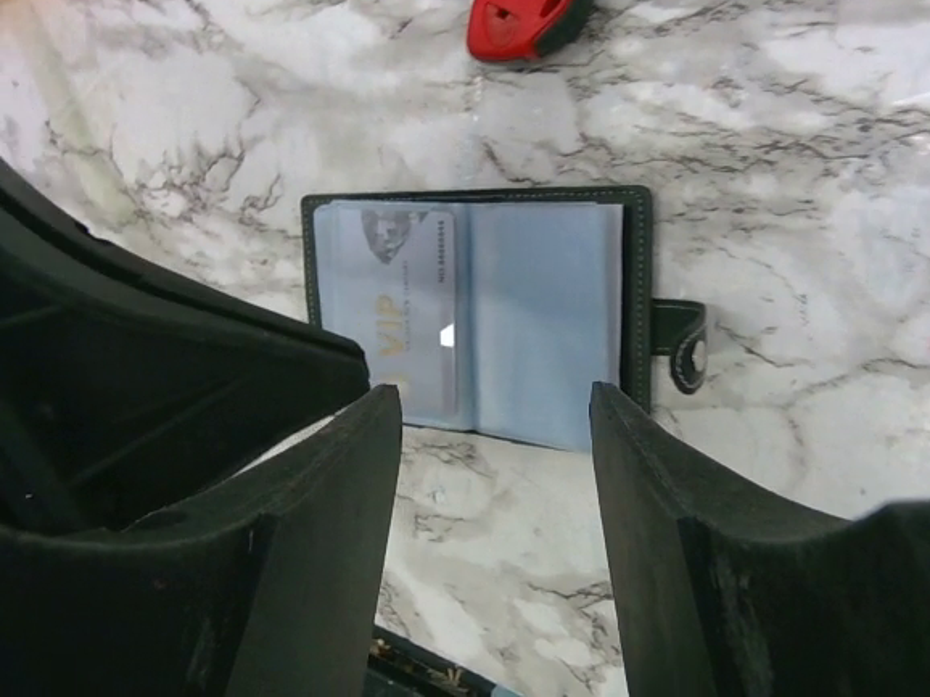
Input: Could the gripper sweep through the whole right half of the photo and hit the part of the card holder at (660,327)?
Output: yes
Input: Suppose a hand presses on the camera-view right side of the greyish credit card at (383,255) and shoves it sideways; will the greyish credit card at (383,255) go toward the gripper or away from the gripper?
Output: away from the gripper
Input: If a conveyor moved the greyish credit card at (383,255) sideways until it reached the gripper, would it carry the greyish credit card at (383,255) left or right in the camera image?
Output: right
